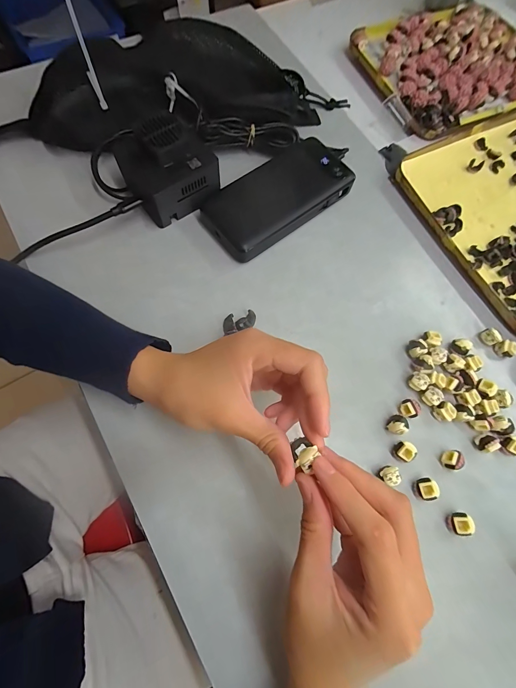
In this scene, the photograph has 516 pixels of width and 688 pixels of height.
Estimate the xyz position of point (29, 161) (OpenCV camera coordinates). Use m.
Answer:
(-0.249, -0.199, 0.341)

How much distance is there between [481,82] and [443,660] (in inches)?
23.71

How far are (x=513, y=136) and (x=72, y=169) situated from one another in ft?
1.707

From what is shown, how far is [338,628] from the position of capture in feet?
0.497

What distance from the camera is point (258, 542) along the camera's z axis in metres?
0.243

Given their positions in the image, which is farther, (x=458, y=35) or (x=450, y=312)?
(x=458, y=35)

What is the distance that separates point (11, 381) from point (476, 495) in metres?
1.225

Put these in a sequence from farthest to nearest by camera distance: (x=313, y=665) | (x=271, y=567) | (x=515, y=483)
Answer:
(x=515, y=483) → (x=271, y=567) → (x=313, y=665)

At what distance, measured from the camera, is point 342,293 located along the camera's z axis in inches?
12.19

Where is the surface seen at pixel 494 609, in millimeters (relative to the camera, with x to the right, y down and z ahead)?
(180, 202, 237)

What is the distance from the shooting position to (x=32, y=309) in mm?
253

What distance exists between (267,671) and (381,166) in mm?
477

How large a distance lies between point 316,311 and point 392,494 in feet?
0.582

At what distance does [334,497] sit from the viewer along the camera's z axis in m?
0.161

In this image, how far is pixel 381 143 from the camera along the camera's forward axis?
0.384 meters

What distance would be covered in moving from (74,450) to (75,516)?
8.5cm

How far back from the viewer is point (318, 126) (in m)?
0.376

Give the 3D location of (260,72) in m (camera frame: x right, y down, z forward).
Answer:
(0.003, -0.339, 0.390)

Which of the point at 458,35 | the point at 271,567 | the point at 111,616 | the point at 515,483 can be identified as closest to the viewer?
the point at 271,567

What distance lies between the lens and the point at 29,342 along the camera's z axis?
9.94 inches

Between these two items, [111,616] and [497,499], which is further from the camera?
[111,616]

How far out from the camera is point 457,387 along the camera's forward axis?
273 millimetres

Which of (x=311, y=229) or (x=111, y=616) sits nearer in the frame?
(x=311, y=229)
